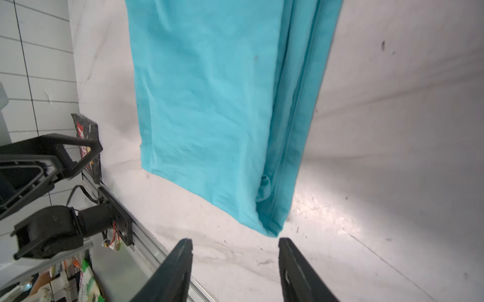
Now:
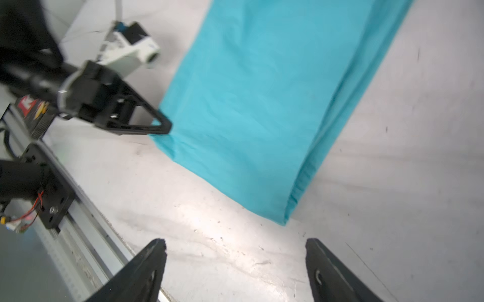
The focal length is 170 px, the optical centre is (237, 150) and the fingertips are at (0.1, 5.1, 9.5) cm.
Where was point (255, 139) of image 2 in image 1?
[225, 137]
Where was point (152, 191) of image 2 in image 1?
[167, 207]
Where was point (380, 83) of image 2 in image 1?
out of view
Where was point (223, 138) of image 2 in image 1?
[196, 146]
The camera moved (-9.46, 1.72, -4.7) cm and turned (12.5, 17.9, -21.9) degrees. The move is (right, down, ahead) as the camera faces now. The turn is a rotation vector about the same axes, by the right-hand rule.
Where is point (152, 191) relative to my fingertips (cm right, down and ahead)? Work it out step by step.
In image 1: (167, 207)
Lens distortion: small
Without the rotation = (167, 207) rotated by (-12.5, -17.9, 21.9) degrees = (49, 217)
Parallax in x = 49 - 152 = -103 px
Pixels from centre = 49 - 237 = -188 px
Depth = (focal length × move right - pixels from centre × move ahead) / parallax = (170 × (-9.46) - (-188) × (-4.7)) / (-103) = (-1608.2 - 883.6) / (-103) = -2491.8 / (-103) = 24.2 cm
Right of the camera ≈ -12.1 cm
Down from the camera ≈ 5.5 cm
Offset = (right, down, depth) - fingertips = (-12.1, 5.5, 24.2) - (0.1, 5.1, 9.5) = (-12.2, 0.4, 14.7) cm
Between the fingers? no
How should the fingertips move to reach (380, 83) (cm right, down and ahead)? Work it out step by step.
In image 1: out of view, so can't triangulate
Depth by eye ≈ 19.0 cm
Right of the camera ≈ 16.0 cm
Down from the camera ≈ -7.0 cm
Offset = (right, down, depth) - fingertips = (16.0, -7.0, 19.0) - (0.1, 5.1, 9.5) = (15.9, -12.1, 9.5) cm
Between the fingers? no
